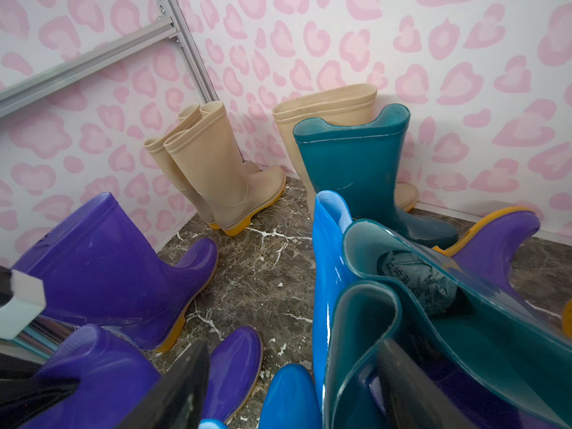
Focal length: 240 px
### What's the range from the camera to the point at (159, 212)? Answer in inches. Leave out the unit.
28.6

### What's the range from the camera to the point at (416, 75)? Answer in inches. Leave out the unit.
16.2

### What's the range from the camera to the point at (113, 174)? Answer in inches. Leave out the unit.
23.9

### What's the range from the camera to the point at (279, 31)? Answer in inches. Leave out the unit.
19.5

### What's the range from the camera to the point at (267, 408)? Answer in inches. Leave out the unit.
13.2

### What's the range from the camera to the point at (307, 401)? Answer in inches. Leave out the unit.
12.9

